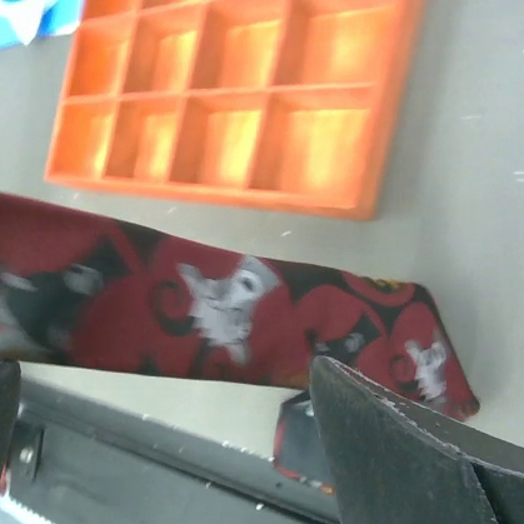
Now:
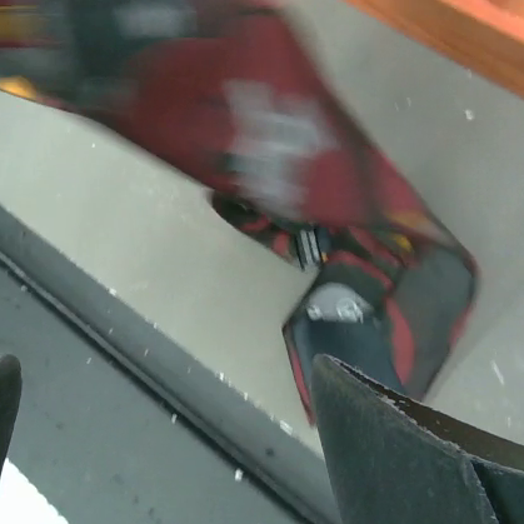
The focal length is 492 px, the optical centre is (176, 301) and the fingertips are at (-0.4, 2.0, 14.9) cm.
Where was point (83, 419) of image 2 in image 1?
[154, 511]
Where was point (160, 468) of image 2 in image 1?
out of view
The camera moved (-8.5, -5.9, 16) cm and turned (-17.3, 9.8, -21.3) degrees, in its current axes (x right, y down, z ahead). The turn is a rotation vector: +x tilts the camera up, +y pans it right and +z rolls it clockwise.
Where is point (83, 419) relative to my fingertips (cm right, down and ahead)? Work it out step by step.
Match in image 1: (154, 511)
Lens distortion: small
Without the rotation = (154, 511) rotated by (17.3, -9.8, 21.3) degrees = (28, 322)
Shift in y = 322 - 419 = -97 px
Pixels from centre = 322 - 301 = 21 px
Depth = (focal length * move down - pixels from centre * move ahead) / shift = (492 * (-5.9) - 21 * 16) / (-97) = (-2902.8 - 336) / (-97) = -3238.8 / (-97) = 33.4 cm
Right of the camera = (x - centre x) * depth / focal length = (83 - 176) * 33.4 / 492 = -6.3 cm
Down from the camera = (y - centre y) * depth / focal length = (419 - 301) * 33.4 / 492 = 8.0 cm
From the fingertips = (right, down, depth) - fingertips = (-6.3, 8.0, 33.4) - (-0.4, 2.0, 14.9) = (-5.9, 6.0, 18.5) cm
Between the fingers? no
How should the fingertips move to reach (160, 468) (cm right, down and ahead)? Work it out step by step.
Match in image 1: out of view, so can't triangulate
Estimated depth ≈ 31.9 cm
Right of the camera = (x - centre x) * depth / focal length = (160 - 176) * 31.9 / 492 = -1.0 cm
Down from the camera = (y - centre y) * depth / focal length = (468 - 301) * 31.9 / 492 = 10.8 cm
From the fingertips = (right, down, depth) - fingertips = (-1.0, 10.8, 31.9) - (-0.4, 2.0, 14.9) = (-0.6, 8.8, 17.0) cm
Between the fingers? no
